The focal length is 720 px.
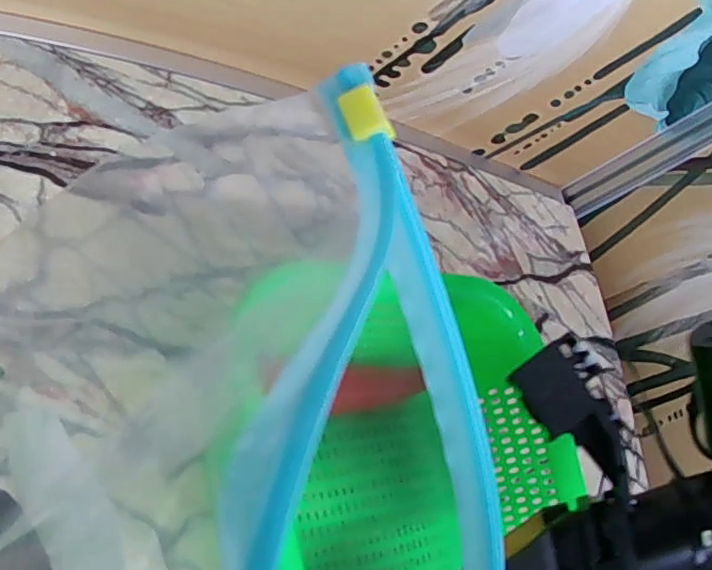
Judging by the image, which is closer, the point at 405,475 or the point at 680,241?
the point at 405,475

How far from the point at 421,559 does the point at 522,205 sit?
17.60 inches

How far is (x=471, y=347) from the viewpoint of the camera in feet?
1.643

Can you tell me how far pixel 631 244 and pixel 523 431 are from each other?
48.5cm

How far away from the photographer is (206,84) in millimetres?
517

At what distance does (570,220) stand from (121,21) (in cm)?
58.6

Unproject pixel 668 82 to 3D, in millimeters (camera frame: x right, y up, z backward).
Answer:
(356, 231, -713)

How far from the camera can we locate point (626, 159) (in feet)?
2.803

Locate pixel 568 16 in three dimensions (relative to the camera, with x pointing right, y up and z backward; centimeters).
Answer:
(19.8, 24.3, -58.7)

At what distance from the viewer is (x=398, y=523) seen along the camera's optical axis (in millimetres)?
460

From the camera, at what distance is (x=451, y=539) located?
48.8 cm

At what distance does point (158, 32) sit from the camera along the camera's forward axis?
50.2 centimetres

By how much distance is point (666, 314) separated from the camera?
82.9 centimetres

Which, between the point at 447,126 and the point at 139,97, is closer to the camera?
the point at 139,97

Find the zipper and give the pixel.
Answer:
(377, 283)

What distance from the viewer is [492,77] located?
0.658 metres

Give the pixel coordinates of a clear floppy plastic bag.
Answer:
[76,283]

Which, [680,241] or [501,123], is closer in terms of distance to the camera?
[501,123]

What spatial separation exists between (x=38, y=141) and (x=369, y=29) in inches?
11.35
